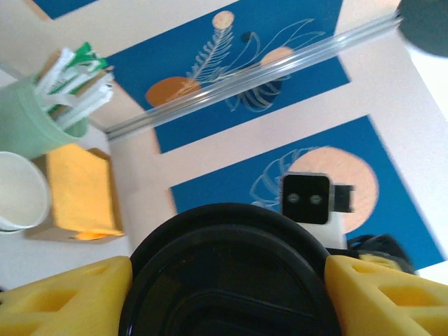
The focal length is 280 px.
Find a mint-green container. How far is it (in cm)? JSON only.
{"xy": [30, 133], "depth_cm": 35.7}
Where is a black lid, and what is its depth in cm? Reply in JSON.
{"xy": [227, 269], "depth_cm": 8.5}
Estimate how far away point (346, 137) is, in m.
0.775
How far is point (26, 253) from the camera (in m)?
0.426
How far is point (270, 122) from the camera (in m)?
0.827
